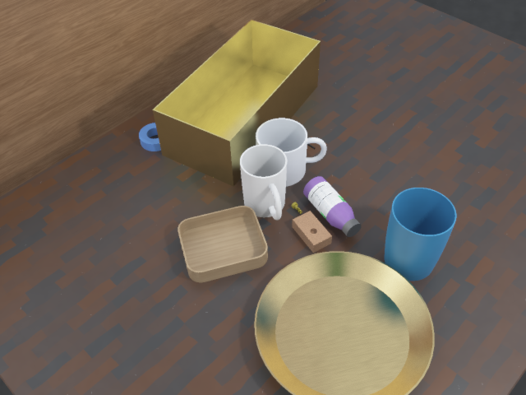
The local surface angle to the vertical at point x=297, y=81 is 0 degrees.
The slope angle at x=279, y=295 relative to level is 42 degrees.
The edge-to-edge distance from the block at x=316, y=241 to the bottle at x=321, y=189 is 0.014 meters.
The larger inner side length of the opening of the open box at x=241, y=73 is 0.333 meters.
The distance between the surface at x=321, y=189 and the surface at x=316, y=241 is 0.096 meters.
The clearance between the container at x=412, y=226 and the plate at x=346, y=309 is 0.007 meters.
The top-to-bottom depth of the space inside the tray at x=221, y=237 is 0.026 meters.
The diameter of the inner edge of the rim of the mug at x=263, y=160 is 0.073 meters.
